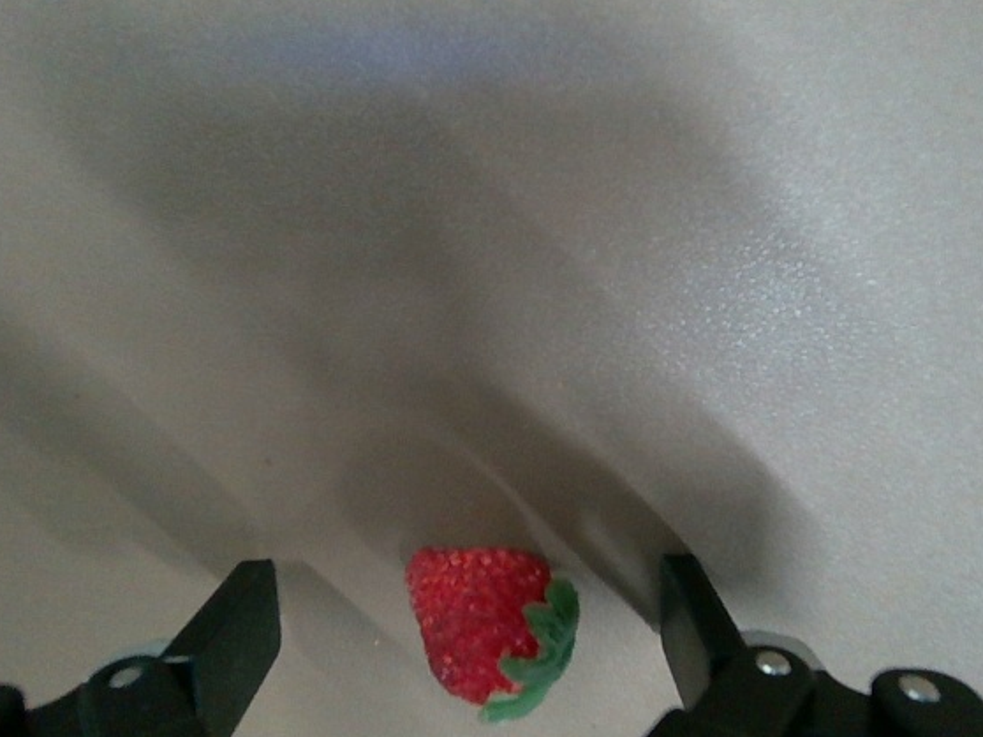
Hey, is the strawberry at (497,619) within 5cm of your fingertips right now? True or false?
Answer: True.
